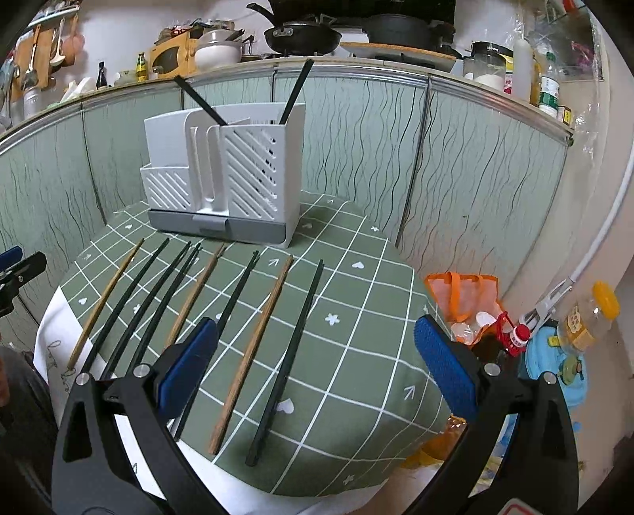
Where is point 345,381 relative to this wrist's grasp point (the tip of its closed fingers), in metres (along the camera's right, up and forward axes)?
(0.025, -0.071, 0.054)

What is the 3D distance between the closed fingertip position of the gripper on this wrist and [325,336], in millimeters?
101

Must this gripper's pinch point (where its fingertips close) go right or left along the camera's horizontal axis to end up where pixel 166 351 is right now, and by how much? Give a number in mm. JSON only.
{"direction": "left", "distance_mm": 58}

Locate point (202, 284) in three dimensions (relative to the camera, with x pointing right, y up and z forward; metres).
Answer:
(-0.130, -0.036, 0.259)

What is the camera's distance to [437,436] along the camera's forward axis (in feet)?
0.676

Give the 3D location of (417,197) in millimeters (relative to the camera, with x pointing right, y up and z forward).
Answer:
(283, 153, 618)

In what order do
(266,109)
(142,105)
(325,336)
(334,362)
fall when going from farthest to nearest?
(142,105) → (266,109) → (325,336) → (334,362)

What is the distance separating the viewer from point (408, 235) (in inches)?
27.10

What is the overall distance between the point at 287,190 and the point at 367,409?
0.244m

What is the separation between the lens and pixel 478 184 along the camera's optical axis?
0.519 m

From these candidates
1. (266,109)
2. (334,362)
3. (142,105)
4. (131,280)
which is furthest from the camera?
(142,105)

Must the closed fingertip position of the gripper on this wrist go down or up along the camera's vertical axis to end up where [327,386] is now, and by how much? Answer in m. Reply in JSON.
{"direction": "down", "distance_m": 0.073}

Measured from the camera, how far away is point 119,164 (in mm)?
613

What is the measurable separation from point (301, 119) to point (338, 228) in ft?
0.581

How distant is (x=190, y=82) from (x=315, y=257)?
35.87 inches

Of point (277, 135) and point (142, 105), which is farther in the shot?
point (142, 105)

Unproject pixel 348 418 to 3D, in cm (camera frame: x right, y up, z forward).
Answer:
(2.6, -12.9, 15.7)

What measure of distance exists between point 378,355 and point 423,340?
11.3 cm

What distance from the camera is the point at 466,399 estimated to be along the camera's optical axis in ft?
0.193

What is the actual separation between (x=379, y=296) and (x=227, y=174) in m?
0.230

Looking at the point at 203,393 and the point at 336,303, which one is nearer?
the point at 203,393

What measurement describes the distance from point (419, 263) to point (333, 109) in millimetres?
528

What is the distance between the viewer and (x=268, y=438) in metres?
0.140

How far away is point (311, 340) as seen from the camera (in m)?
0.216

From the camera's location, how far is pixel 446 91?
16.97 inches

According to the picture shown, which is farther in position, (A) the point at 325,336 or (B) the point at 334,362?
(A) the point at 325,336

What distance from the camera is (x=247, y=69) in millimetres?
600
